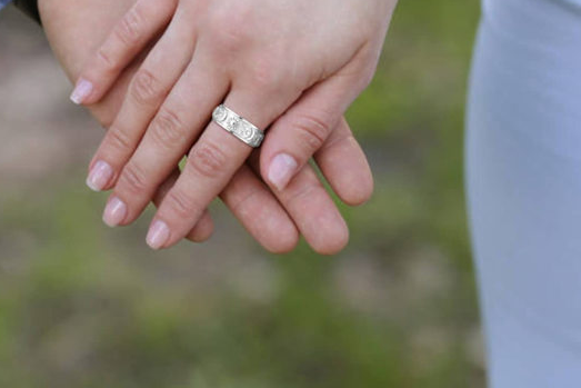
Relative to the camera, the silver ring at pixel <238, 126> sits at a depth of 57.9 centimetres.
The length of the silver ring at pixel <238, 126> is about 2.0 centimetres.
